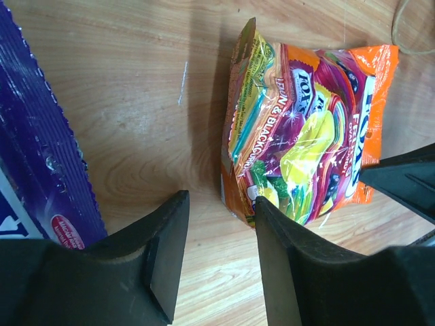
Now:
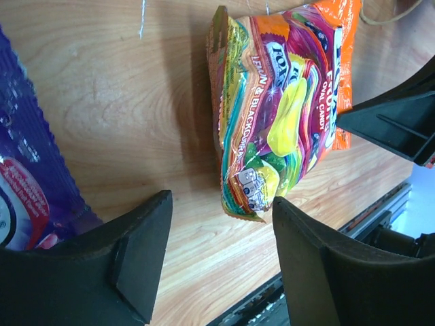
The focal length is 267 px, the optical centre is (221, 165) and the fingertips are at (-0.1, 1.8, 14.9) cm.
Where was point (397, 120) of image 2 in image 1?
[429, 182]
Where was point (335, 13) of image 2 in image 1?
[369, 62]
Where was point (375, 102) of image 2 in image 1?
[405, 159]
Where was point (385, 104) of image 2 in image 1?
[416, 165]
